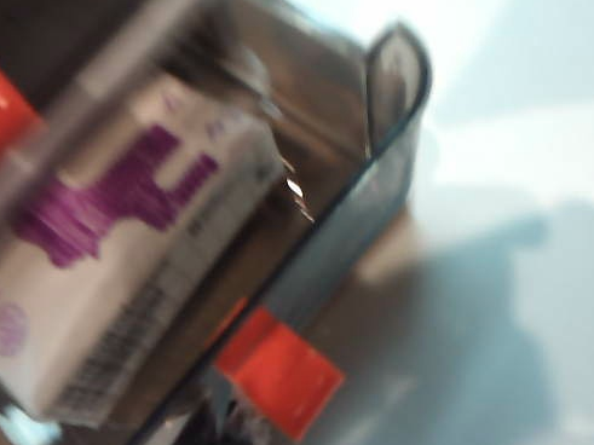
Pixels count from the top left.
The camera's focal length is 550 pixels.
Find which of the spot at (x=40, y=285) and the spot at (x=436, y=215) lies farther from the camera. Answer in JSON. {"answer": "spot at (x=436, y=215)"}
Any idea how far the spot at (x=403, y=197) is from the spot at (x=4, y=324)? [mm] Answer in JSON. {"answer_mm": 153}
What distance separates the spot at (x=554, y=107) from the camera? [mm] Answer in JSON. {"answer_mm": 250}
From where the camera sits, does the spot at (x=4, y=324) lie nearer than the spot at (x=537, y=100)? Answer in JSON. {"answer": true}
distance from the spot at (x=436, y=215) to the spot at (x=537, y=100)? [mm] Answer in JSON. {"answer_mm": 72}
Can you measure the spot at (x=40, y=285) to the spot at (x=575, y=352)? [mm] Answer in JSON. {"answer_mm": 186}
What is the depth value of the spot at (x=403, y=197)? [mm] Answer in JSON. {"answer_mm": 228}
